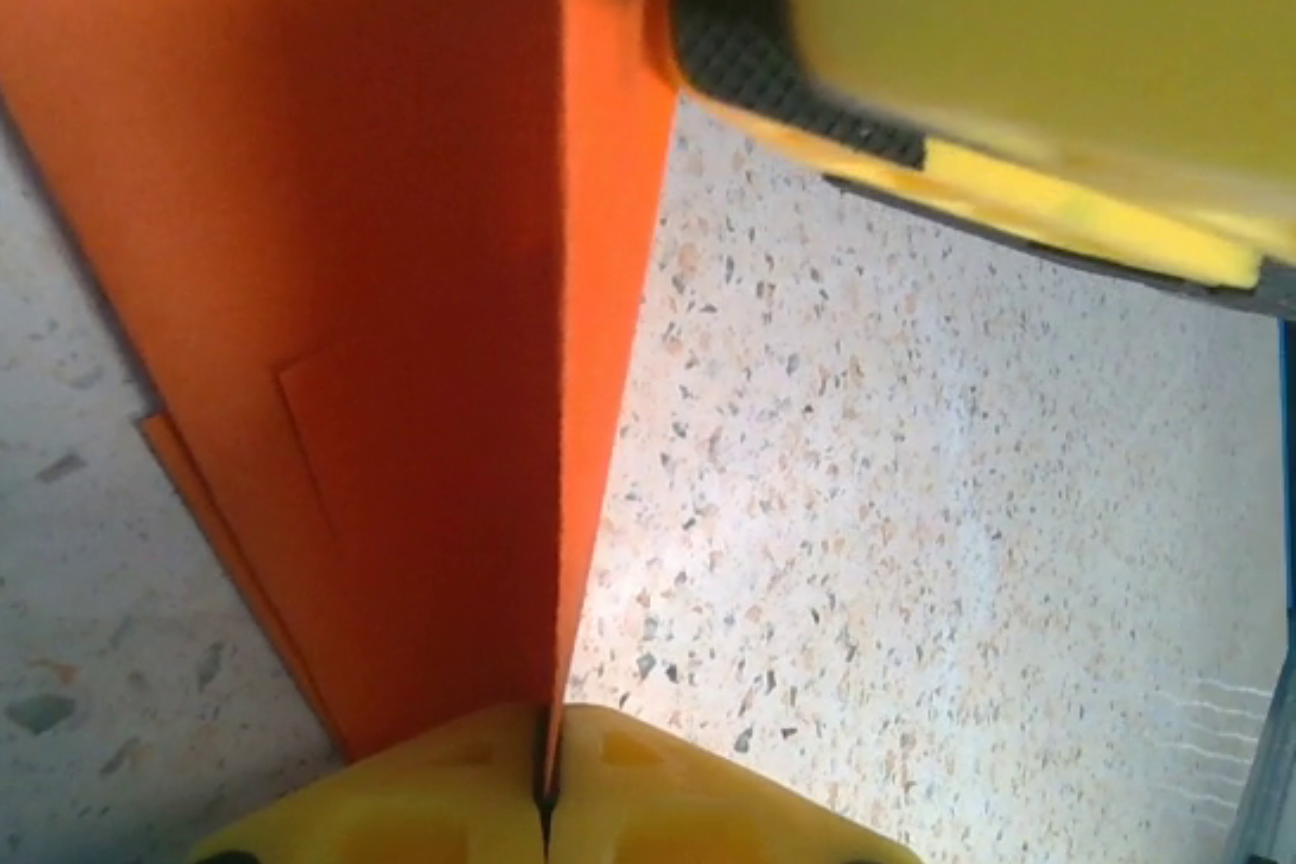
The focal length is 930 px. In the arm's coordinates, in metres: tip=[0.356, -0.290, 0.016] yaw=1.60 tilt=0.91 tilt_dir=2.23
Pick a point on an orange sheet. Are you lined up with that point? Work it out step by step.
Orange sheet: at (338, 103)
Where the gripper would land if lowered straight down: (504, 740)
Offset right in the image ≈ -0.025 m
Offset up in the image ≈ 0.060 m
Image right, in the arm's axes = (cos(yaw), sin(yaw)) = (cos(1.60), sin(1.60)) = (-0.029, 1.000)
Image up, in the arm's axes = (-sin(yaw), cos(yaw)) = (-1.000, -0.029)
Move = offset right × image right + offset up × image up = -0.025 × (-0.029, 1.000) + 0.060 × (-1.000, -0.029) = (-0.059, -0.027) m
New position = tip + move = (0.356, -0.290) + (-0.059, -0.027) = (0.297, -0.317) m
Length of the move = √((-0.059)² + (-0.027)²) = 0.065 m
Lined up (within 0.02 m)? 0.065 ≥ 0.02, so no
